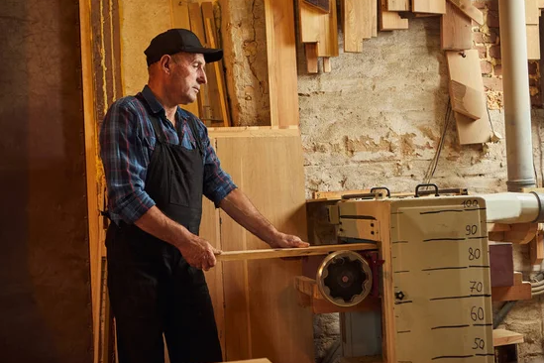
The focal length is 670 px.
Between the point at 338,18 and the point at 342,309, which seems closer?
the point at 342,309

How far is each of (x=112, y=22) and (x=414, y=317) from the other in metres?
1.96

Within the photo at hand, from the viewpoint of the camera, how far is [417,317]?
2.28 meters

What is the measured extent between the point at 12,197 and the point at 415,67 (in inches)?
81.7

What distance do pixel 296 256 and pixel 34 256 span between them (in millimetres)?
1429

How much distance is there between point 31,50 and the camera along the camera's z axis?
318 centimetres

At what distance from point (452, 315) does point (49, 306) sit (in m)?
1.91

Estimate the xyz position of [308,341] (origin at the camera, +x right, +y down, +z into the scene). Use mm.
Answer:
(169, 736, 3073)

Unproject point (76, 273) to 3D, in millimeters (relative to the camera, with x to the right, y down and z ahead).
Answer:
(-940, 441, 3217)

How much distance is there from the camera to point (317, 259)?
2551 mm

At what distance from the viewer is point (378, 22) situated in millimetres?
3320

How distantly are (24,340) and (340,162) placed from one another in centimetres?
173

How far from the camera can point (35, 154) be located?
3.19m

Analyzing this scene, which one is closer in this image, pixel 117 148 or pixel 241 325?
pixel 117 148

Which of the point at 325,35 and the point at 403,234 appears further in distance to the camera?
the point at 325,35

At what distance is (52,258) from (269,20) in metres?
1.53

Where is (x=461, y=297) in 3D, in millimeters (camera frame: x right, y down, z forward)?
(654, 399, 2307)

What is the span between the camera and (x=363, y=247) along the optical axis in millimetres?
2375

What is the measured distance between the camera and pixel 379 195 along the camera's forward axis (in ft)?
8.73

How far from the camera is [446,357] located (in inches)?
90.1

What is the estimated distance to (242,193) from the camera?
2704mm
